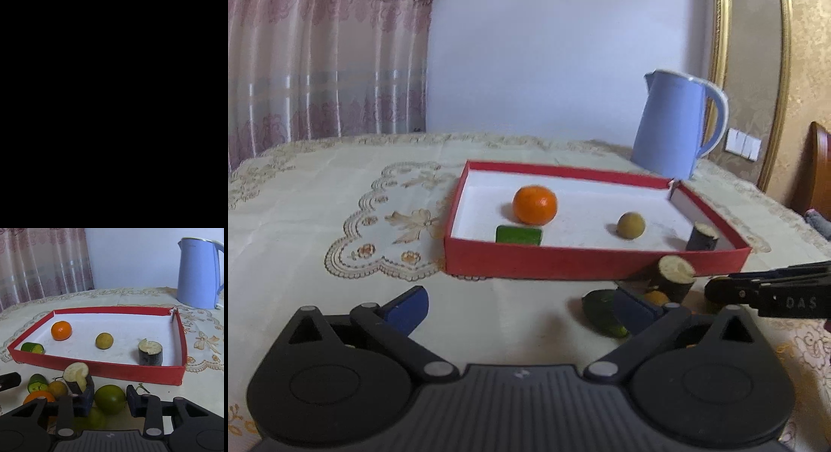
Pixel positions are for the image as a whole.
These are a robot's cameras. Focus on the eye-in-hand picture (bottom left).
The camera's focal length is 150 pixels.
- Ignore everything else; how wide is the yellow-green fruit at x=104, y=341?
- approx. 32 mm
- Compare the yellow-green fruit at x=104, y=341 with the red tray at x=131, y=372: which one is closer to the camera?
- the red tray
